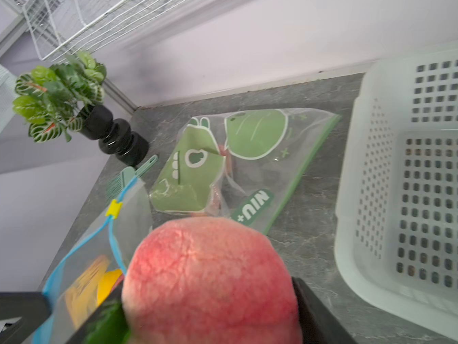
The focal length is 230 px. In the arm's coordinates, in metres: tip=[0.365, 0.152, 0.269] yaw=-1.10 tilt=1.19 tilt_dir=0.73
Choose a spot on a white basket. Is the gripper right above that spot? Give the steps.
White basket: pixel (435, 248)
Spot straight below the gripper: (210, 294)
Gap right in the picture ≈ 0.132 m
Gap up in the picture ≈ 0.069 m
Picture right, in the arm's axes = (cos(yaw), sin(yaw)) = (cos(-1.10), sin(-1.10)) = (0.454, -0.891)
Picture up, in the arm's axes = (-sin(yaw), cos(yaw)) = (0.891, 0.454)
Move = gap right × picture right + gap up × picture up = 0.132 × (0.454, -0.891) + 0.069 × (0.891, 0.454) = (0.121, -0.086) m
New position = tip + move = (0.365, 0.152) + (0.121, -0.086) = (0.486, 0.066) m
Length of the move = √(0.121² + (-0.086)²) = 0.148 m
Lined up (within 0.02 m)? 0.148 ≥ 0.02, so no
